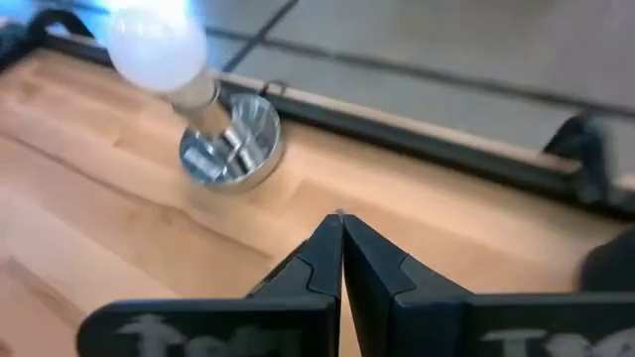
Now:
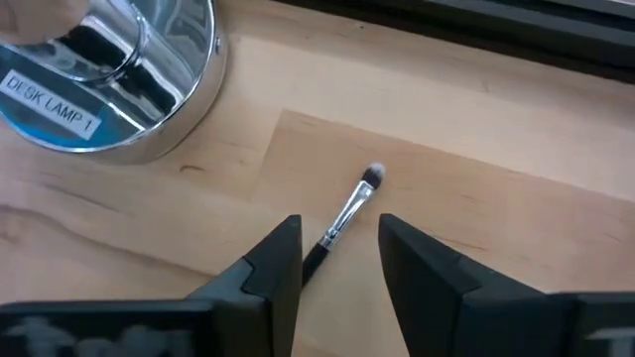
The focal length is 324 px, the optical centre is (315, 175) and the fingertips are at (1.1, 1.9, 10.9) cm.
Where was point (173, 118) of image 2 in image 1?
[250, 176]
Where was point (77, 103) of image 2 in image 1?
[214, 164]
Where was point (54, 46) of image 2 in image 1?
[212, 139]
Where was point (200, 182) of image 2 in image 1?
[259, 207]
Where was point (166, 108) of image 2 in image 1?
[245, 172]
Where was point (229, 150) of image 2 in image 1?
[275, 195]
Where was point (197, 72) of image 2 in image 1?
[265, 157]
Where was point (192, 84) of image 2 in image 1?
[261, 162]
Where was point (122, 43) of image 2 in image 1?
[238, 141]
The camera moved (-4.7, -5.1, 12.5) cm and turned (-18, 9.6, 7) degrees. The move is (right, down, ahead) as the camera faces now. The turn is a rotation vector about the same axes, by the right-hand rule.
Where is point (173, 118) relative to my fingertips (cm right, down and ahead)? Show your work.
Match in image 1: (250, 176)
Lens distortion: small
Without the rotation = (250, 176) rotated by (18, -9.6, -7) degrees = (180, 81)
Disparity in y = 81 - 118 = -37 px
Pixels from centre = 81 - 175 = -94 px
Depth = (focal length × move down - pixels from centre × move ahead) / disparity = (324 × (-5.1) - (-94) × 12.5) / (-37) = (-1652.4 - (-1175)) / (-37) = -477.4 / (-37) = 12.9 cm
Right of the camera = (x - centre x) × depth / focal length = (173 - 315) × 12.9 / 324 = -5.7 cm
Down from the camera = (y - centre y) × depth / focal length = (118 - 175) × 12.9 / 324 = -2.3 cm
Offset = (right, down, depth) - fingertips = (-5.7, -2.3, 12.9) - (1.1, 1.9, 10.9) = (-6.8, -4.2, 2.0) cm
Would closing now pinch that exact spot? no
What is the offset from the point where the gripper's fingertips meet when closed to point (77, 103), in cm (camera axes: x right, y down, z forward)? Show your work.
Match in image 1: (214, 164)
Lens distortion: small
Without the rotation = (214, 164) rotated by (18, -9.6, -7) degrees = (135, 71)
Disparity in x = 135 - 77 = 58 px
Pixels from centre = 135 - 315 = -180 px
Depth = (focal length × move right - pixels from centre × move ahead) / disparity = (324 × (-4.7) - (-180) × 12.5) / 58 = (-1522.8 - (-2250)) / 58 = 727.2 / 58 = 12.5 cm
Right of the camera = (x - centre x) × depth / focal length = (77 - 315) × 12.5 / 324 = -9.2 cm
Down from the camera = (y - centre y) × depth / focal length = (103 - 175) × 12.5 / 324 = -2.8 cm
Offset = (right, down, depth) - fingertips = (-9.2, -2.8, 12.5) - (1.1, 1.9, 10.9) = (-10.3, -4.7, 1.6) cm
Would closing now pinch that exact spot? no
